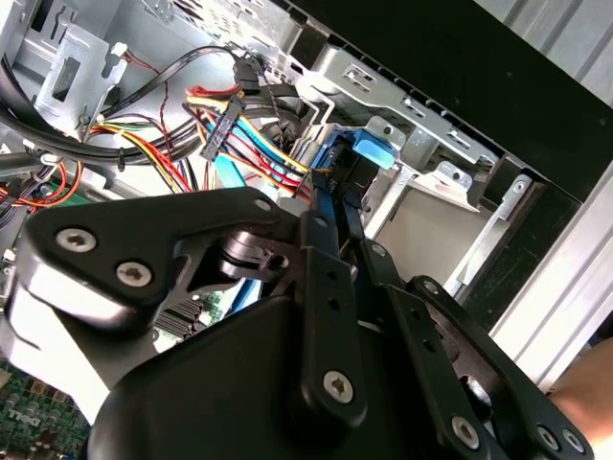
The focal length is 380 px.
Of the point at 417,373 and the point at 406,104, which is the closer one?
the point at 417,373

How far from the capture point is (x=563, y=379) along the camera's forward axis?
40.6cm

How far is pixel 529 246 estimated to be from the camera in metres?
0.155

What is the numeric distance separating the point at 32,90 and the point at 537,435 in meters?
0.339

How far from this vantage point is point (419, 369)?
0.254ft

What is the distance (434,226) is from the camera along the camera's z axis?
22.6 centimetres

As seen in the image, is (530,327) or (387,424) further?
(530,327)

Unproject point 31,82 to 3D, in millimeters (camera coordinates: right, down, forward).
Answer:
(-195, -103, 267)

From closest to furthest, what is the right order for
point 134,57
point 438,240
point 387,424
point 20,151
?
1. point 387,424
2. point 438,240
3. point 20,151
4. point 134,57

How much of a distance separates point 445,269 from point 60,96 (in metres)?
0.242

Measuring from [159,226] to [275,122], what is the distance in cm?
20.7

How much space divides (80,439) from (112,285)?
0.367 meters

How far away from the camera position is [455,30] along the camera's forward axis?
13.2 centimetres

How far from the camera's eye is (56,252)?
0.209 feet

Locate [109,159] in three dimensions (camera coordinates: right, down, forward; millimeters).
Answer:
(-122, -43, 236)

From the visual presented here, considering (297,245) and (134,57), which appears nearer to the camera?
(297,245)

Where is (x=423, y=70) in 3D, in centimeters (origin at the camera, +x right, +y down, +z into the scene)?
(4.2, -5.6, 13.4)

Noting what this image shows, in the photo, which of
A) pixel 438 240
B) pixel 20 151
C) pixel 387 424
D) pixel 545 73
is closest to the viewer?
pixel 387 424

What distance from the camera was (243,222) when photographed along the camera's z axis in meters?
0.100

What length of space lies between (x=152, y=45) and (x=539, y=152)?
26.3 cm

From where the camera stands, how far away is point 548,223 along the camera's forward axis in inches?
6.02

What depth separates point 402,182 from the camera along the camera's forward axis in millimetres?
163

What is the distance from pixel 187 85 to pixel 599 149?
25.5 cm
